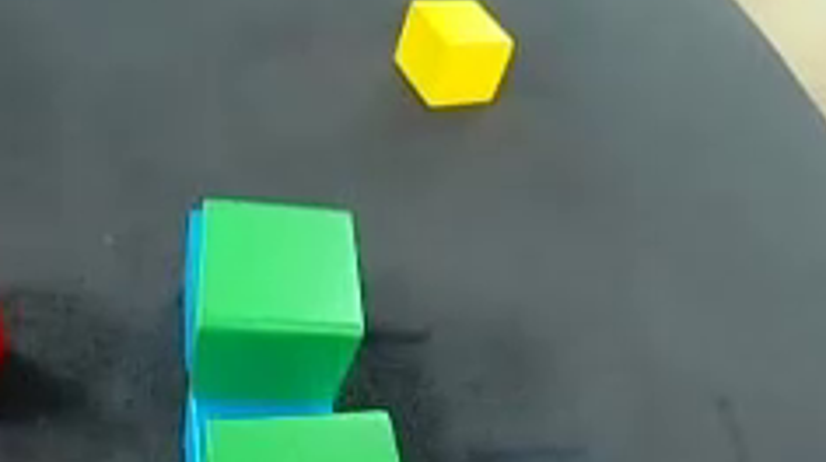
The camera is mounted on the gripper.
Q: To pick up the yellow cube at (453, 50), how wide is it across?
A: 4.4 cm
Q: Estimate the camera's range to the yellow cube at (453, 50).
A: 25.7 cm
